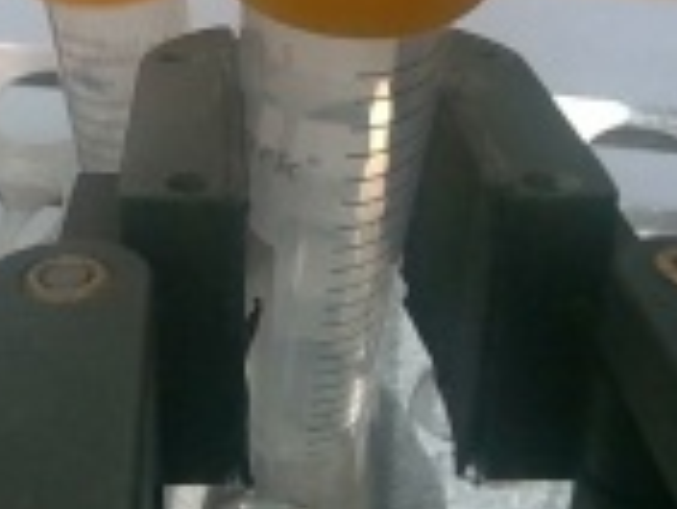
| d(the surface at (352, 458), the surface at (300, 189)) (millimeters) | 33 |
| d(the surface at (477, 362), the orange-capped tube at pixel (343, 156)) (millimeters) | 20 |
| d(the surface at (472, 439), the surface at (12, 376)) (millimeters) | 39 |
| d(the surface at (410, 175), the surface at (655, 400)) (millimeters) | 25 |
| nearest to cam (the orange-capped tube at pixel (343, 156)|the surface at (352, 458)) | orange-capped tube at pixel (343, 156) |
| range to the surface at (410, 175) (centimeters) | 8 |
